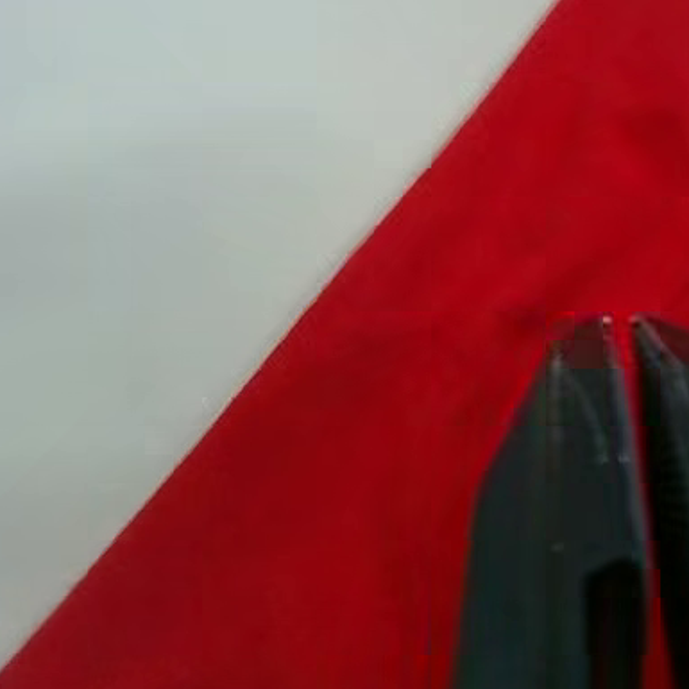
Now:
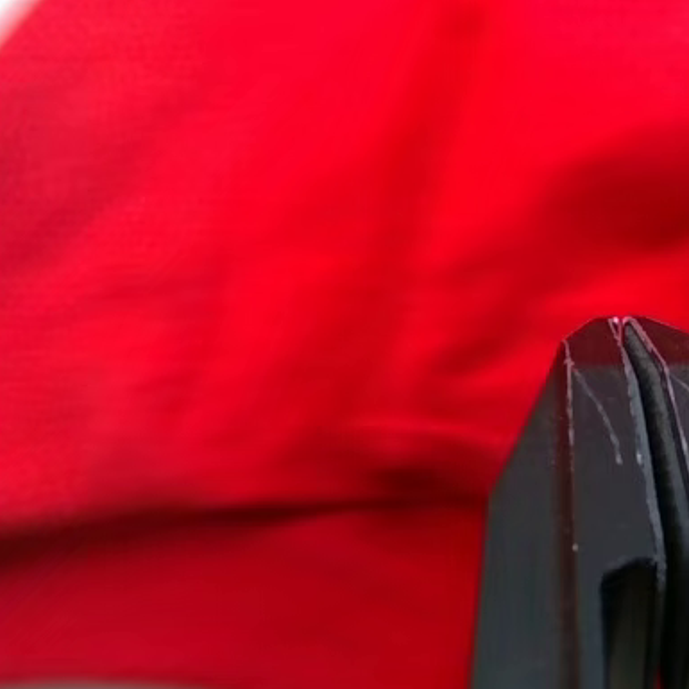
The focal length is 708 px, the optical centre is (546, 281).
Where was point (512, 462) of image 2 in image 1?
on the gripper
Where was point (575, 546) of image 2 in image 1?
on the gripper
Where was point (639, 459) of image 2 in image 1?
on the gripper
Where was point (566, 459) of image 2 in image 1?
on the gripper
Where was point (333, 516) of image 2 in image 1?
out of view
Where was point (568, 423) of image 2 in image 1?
on the gripper
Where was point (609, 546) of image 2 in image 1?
on the gripper
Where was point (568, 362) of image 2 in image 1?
on the gripper
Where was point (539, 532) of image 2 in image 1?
on the gripper
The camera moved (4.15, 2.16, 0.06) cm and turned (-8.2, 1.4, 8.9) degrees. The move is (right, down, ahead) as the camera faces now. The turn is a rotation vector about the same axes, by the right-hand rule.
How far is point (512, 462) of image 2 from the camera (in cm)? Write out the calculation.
In image 1: it moves with the camera, so can't triangulate
Depth ~ 6.7 cm
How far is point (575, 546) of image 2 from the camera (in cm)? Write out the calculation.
In image 1: it moves with the camera, so can't triangulate
Depth ~ 5.5 cm
